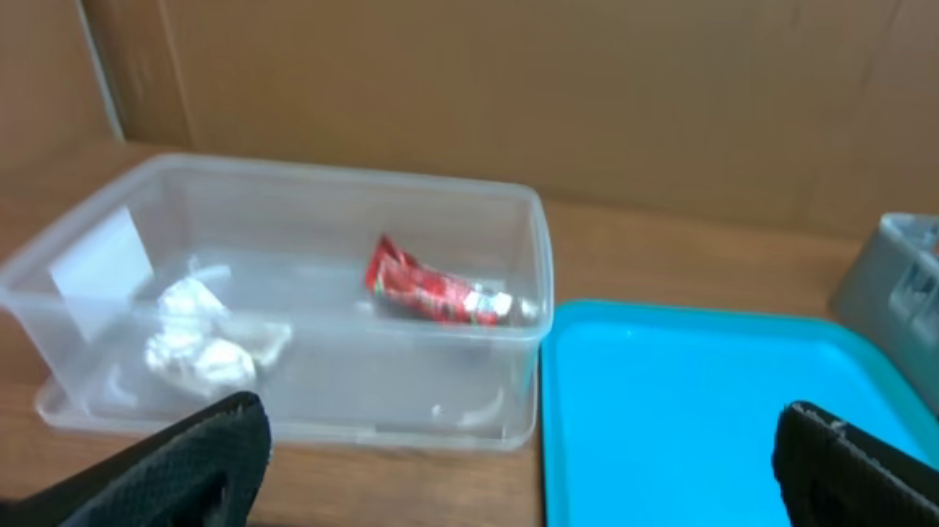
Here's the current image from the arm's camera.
Relative to the hand, does the red wrapper at [441, 296] fall on the left or right?
Left
Distance the end effector must still advance to draw even with the red wrapper at [441, 296]?
About 0.310 m
